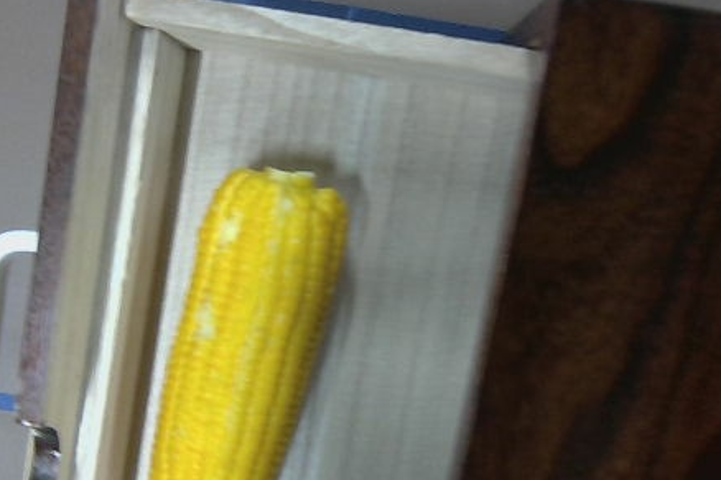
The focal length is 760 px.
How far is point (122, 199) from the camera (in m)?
0.30
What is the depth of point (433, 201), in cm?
34.0
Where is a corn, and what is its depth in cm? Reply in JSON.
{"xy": [274, 229], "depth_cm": 28.3}
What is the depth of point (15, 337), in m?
0.46
